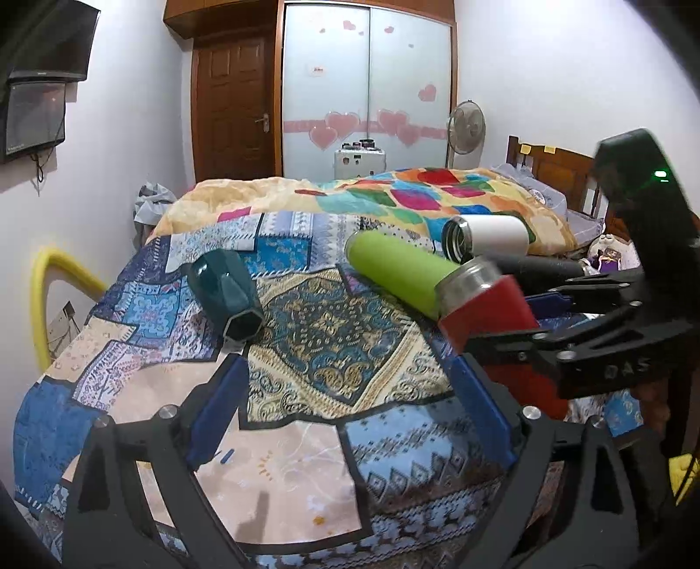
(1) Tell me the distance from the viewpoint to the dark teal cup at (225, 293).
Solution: 24 cm.
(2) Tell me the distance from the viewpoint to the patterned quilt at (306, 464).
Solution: 14 cm.
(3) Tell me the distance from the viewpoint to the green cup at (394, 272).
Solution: 30 cm.
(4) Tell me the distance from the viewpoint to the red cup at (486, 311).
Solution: 15 cm.
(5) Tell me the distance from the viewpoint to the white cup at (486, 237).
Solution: 35 cm.
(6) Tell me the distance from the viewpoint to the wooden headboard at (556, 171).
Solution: 112 cm.
